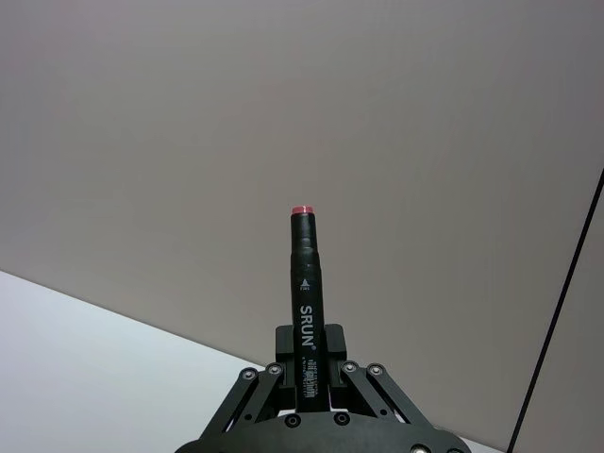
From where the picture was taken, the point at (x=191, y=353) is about 0.455m away.
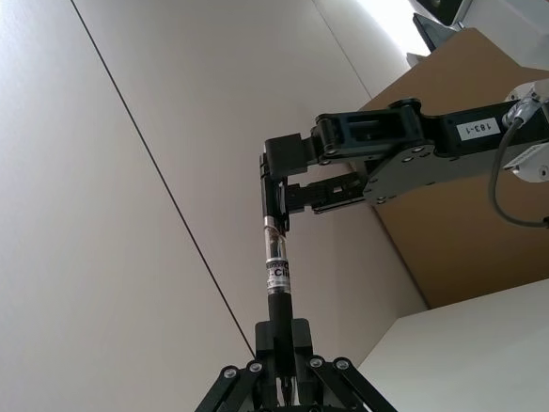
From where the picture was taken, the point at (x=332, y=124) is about 0.173m away.
